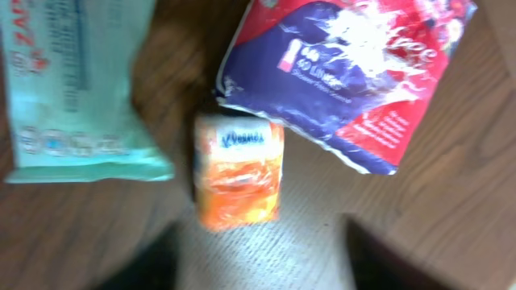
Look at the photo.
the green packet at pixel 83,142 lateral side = left
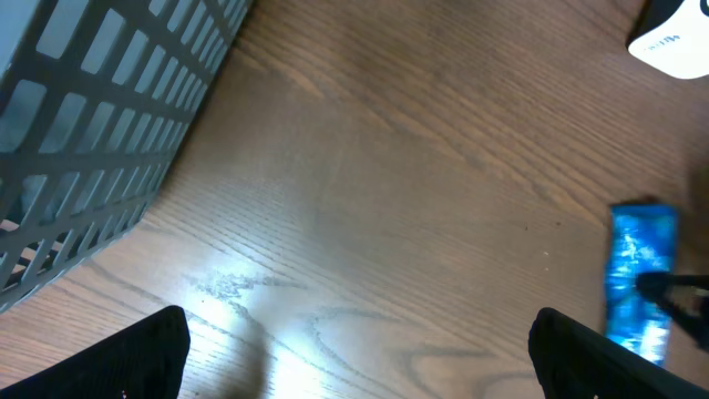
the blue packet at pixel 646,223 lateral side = right
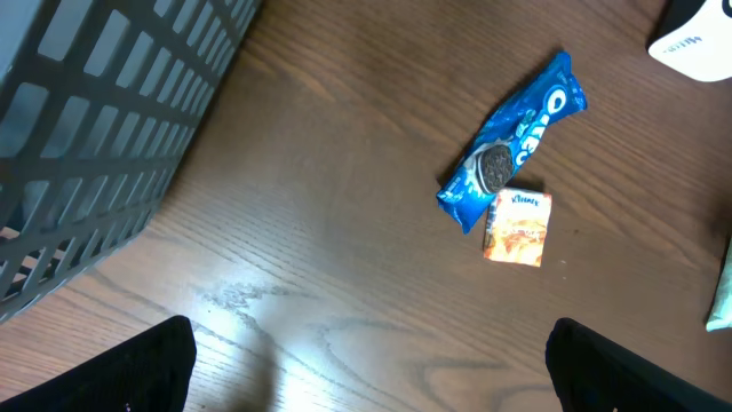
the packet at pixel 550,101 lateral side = right
